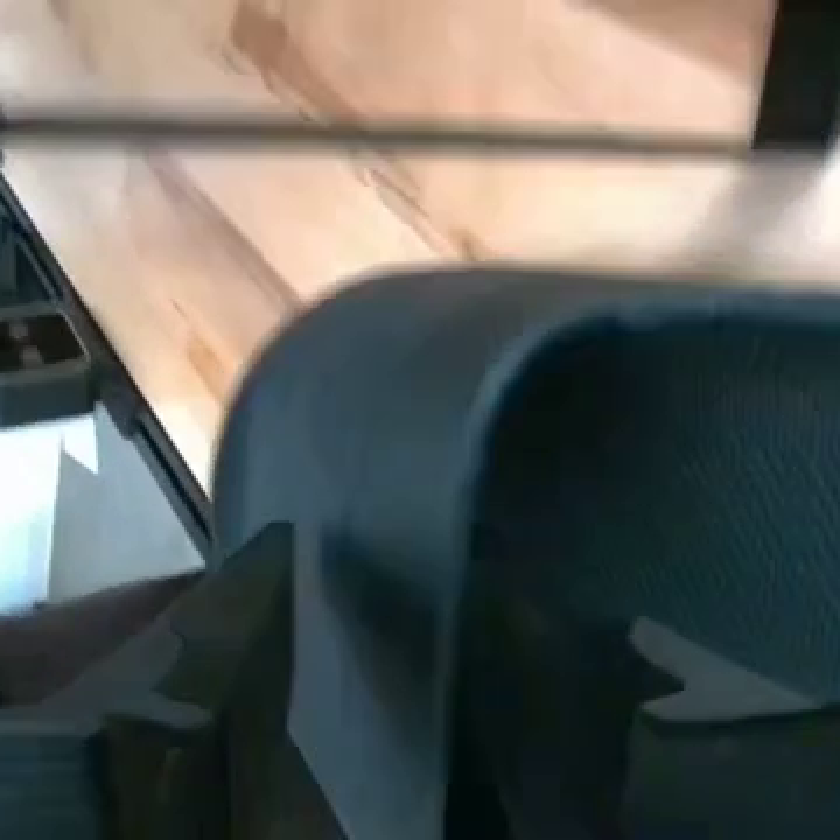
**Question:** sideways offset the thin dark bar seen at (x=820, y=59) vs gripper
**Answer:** Right: 2.4 in.

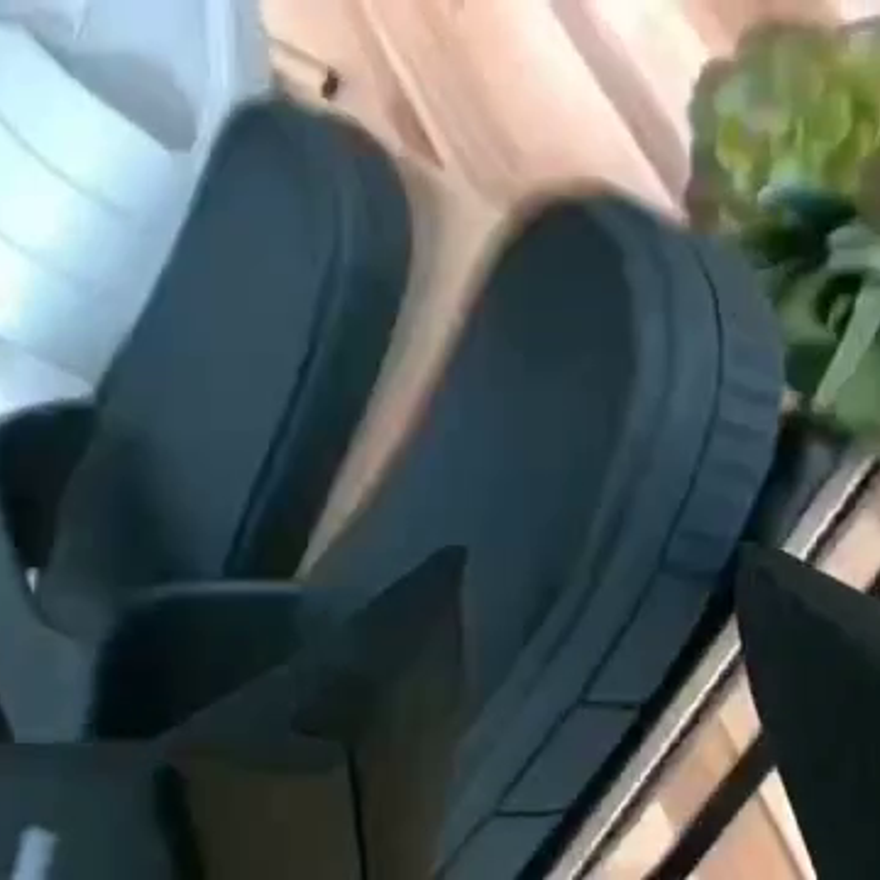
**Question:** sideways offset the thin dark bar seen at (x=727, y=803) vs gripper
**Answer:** Right: 2.7 in.

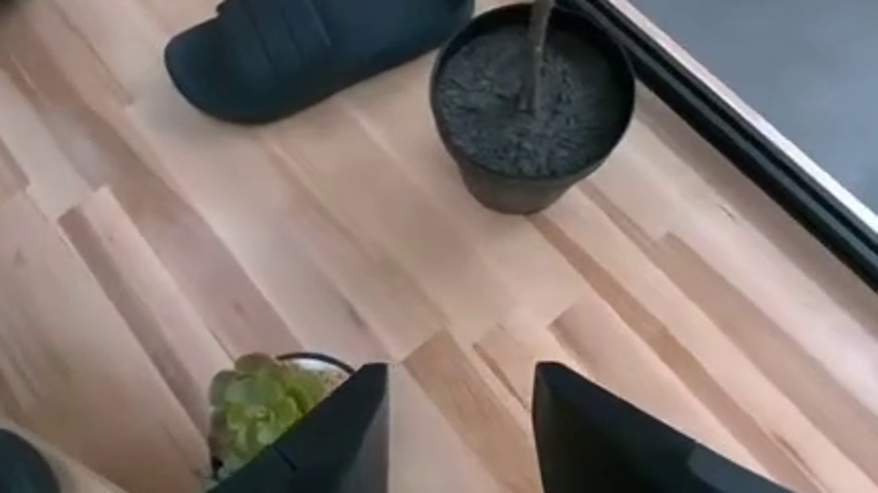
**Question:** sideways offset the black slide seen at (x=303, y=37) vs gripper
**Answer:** Left: 3.5 in.

